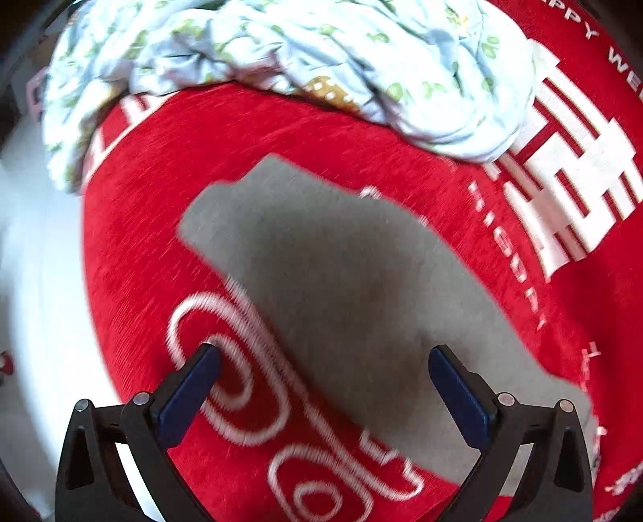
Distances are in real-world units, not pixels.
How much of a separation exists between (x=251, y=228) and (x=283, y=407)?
3.57 inches

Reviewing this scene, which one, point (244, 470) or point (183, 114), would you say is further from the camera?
point (183, 114)

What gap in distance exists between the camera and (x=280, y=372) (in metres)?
0.11

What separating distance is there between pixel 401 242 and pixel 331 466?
13.0 centimetres

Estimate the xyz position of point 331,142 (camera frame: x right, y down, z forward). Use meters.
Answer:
(0.006, -0.098, 0.166)

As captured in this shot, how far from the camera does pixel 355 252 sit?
131 mm

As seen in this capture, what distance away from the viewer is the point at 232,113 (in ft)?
0.52

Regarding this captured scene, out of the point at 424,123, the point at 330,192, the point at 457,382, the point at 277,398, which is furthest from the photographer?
the point at 424,123

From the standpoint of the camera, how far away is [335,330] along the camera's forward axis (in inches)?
4.60

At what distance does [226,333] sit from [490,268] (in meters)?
0.20

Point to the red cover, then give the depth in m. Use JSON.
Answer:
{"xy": [141, 225], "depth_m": 0.117}

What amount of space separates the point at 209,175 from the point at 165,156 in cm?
4.7

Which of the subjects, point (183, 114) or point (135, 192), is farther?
point (183, 114)

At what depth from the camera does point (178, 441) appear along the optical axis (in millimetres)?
60

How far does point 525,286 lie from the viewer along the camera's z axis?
201 millimetres

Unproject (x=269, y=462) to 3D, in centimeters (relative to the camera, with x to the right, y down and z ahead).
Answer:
(-2.6, 9.0, 9.1)

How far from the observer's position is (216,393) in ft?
0.32

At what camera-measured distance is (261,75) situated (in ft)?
0.50

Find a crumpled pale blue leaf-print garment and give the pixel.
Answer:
(281,51)
